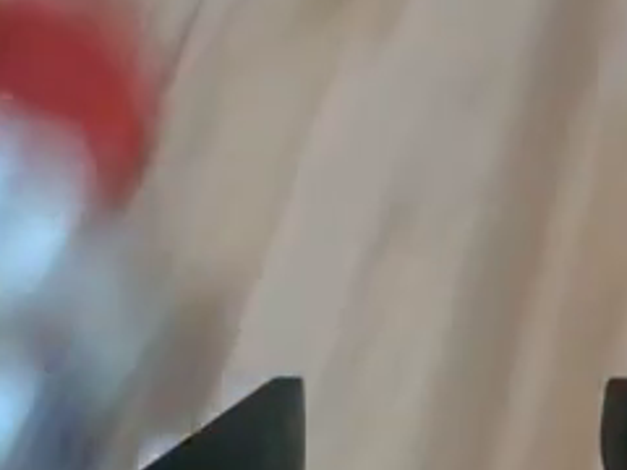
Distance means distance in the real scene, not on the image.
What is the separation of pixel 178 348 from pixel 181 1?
7.41 inches

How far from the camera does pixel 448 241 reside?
15.91 inches

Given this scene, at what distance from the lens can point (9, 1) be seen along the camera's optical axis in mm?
421

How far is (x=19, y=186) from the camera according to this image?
0.794 ft

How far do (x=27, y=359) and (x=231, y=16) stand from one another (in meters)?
0.238

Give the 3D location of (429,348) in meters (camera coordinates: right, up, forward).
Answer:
(0.054, -0.052, 0.383)

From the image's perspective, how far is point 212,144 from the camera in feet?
1.388

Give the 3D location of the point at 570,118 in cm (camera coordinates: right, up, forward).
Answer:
(13.4, 6.1, 43.2)

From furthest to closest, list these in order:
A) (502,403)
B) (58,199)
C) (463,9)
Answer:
1. (463,9)
2. (502,403)
3. (58,199)

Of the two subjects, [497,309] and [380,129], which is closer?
[497,309]

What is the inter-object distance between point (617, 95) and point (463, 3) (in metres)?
0.097

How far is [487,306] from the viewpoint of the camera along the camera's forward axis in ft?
1.283

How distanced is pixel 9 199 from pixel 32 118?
0.172 metres

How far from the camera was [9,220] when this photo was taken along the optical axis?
0.234 metres

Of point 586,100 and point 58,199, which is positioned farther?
point 586,100

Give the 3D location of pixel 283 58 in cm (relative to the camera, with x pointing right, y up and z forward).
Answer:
(-1.4, 9.1, 44.3)

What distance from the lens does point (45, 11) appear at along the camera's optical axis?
1.374 ft

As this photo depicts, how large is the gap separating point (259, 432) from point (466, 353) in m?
0.309

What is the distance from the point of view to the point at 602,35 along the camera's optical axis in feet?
1.487

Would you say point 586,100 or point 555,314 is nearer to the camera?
point 555,314

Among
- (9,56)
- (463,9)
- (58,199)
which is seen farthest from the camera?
(463,9)

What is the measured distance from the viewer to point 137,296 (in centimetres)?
39.2

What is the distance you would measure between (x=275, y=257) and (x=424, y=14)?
0.161 meters
